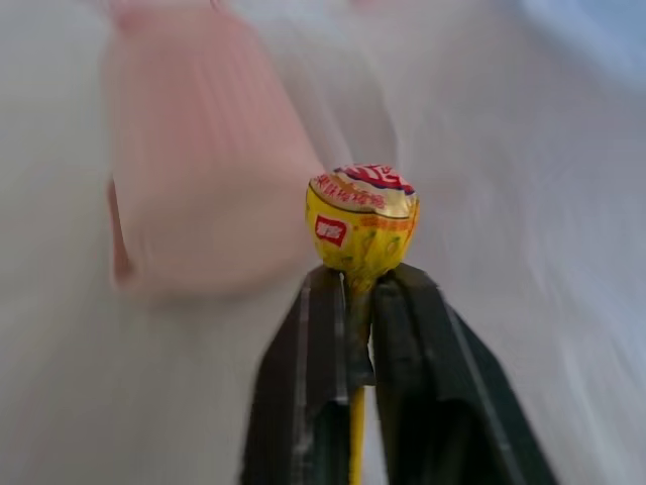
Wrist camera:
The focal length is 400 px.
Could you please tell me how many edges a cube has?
Twelve edges.
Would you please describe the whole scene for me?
A dark two-fingered gripper is holding a lollipop in a mostly yellow wrapper with red markings. Behind it, a blurry pink object with a ribbed side, possibly a cup, rests on a pale surface. A blurry bluish patch is visible in the top right corner.
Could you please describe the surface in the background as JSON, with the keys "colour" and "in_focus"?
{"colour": "whitish grey", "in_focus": false}
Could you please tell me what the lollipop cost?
Sorry, the photo can't show that.
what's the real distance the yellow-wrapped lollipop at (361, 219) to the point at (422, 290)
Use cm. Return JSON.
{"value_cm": 1.9}
